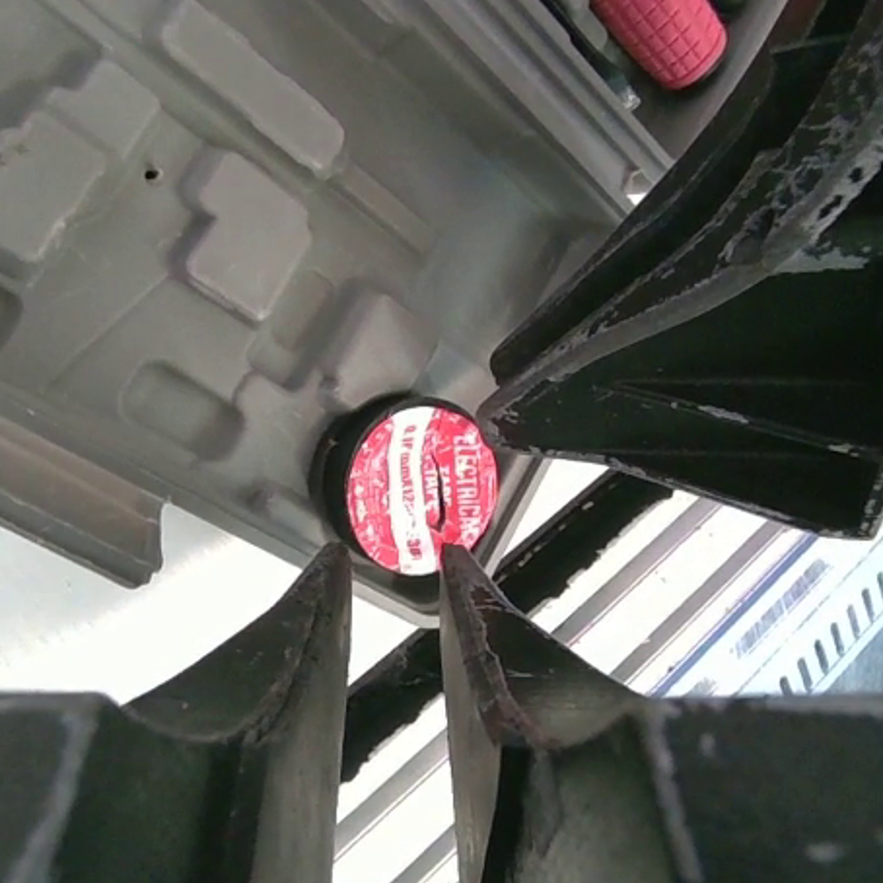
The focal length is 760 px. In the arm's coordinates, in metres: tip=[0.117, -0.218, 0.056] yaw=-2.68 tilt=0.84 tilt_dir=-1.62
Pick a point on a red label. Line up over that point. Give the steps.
Red label: pixel (423, 481)
Going straight down, the gripper lands at: (330, 529)
Error right in the image ~ 0.023 m
Error up in the image ~ 0.010 m
Image right, in the arm's axes = (cos(yaw), sin(yaw)) = (cos(-2.68), sin(-2.68)) = (-0.895, -0.445)
Image up, in the arm's axes = (-sin(yaw), cos(yaw)) = (0.445, -0.895)
Move = error right * image right + error up * image up = 0.023 * (-0.895, -0.445) + 0.010 * (0.445, -0.895) = (-0.016, -0.019) m
Goal = tip + move = (0.117, -0.218) + (-0.016, -0.019) = (0.101, -0.237) m
Distance to move = sqrt((-0.016)**2 + (-0.019)**2) = 0.025 m
Lined up before the move (within 0.02 m)? 0.025 >= 0.02, so no
